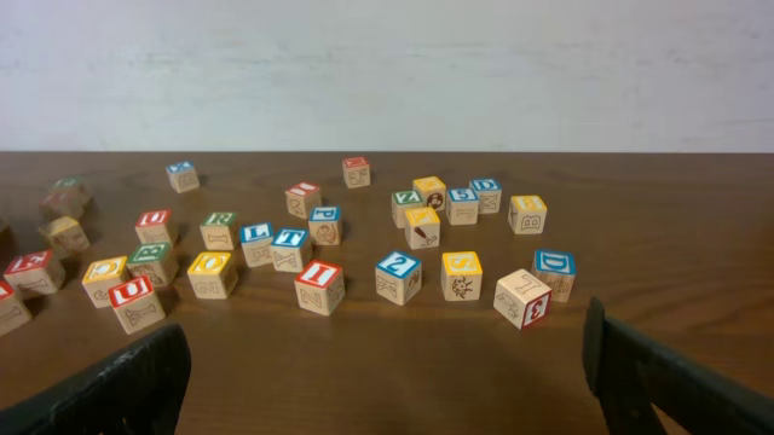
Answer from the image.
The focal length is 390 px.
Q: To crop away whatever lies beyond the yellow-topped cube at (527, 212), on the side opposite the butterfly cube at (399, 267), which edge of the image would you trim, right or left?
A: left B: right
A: B
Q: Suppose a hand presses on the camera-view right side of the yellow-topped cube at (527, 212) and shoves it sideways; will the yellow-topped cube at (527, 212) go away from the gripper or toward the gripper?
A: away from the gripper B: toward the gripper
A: B
